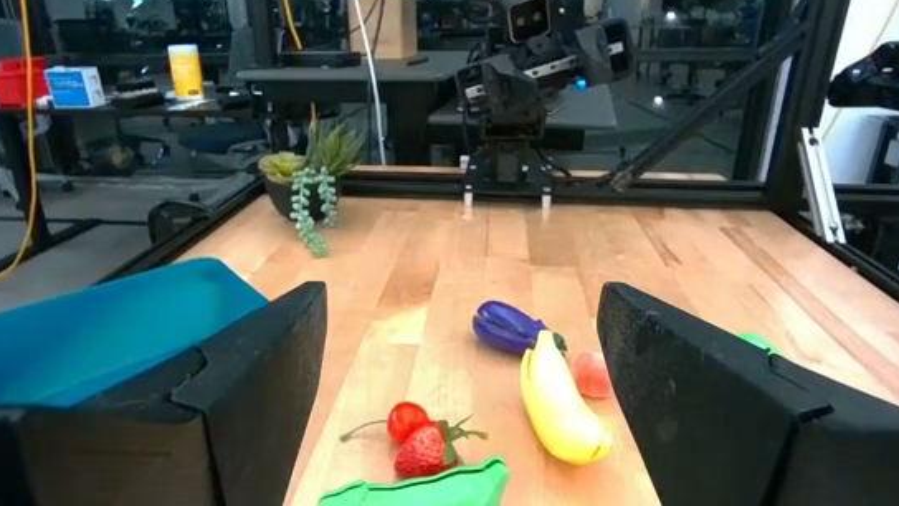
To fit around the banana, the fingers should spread 32 millimeters.
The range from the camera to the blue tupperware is 368 millimeters.
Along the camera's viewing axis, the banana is 289 millimeters out.
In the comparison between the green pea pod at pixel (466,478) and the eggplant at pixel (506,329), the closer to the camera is the green pea pod.
